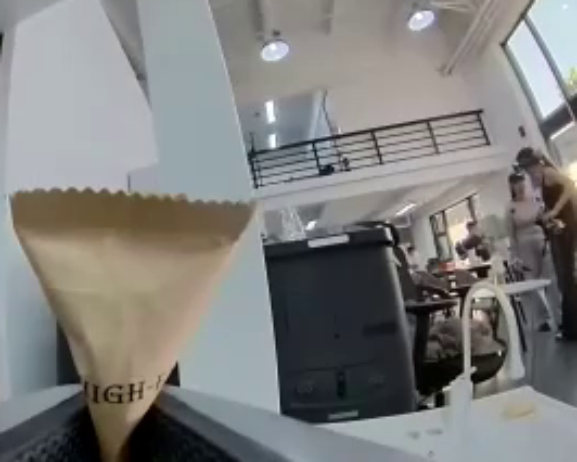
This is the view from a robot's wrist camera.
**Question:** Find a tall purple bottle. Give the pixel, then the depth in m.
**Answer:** This image doesn't seem to have a tall purple bottle in it.

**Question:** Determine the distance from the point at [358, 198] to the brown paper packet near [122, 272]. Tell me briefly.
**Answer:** roughly 6.48 m

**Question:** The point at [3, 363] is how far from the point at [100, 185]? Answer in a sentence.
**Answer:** It's about 1.24 m.

